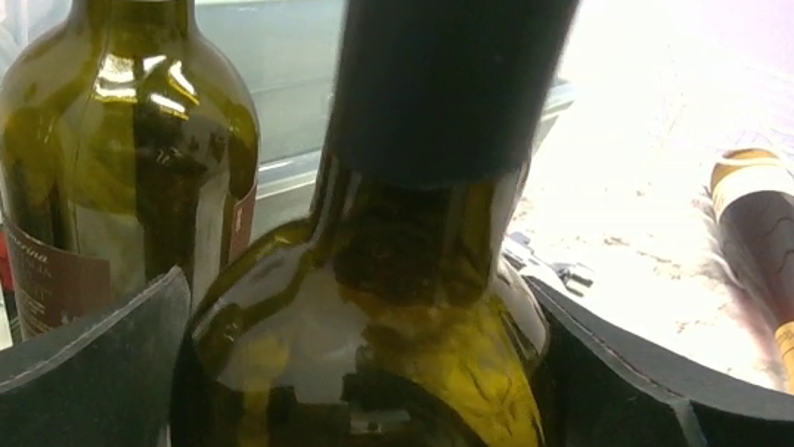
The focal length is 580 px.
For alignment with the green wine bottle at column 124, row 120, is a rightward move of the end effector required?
No

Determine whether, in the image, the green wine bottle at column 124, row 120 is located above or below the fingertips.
Above

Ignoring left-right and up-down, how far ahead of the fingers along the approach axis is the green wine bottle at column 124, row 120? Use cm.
3.2cm

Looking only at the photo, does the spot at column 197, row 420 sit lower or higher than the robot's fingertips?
Lower

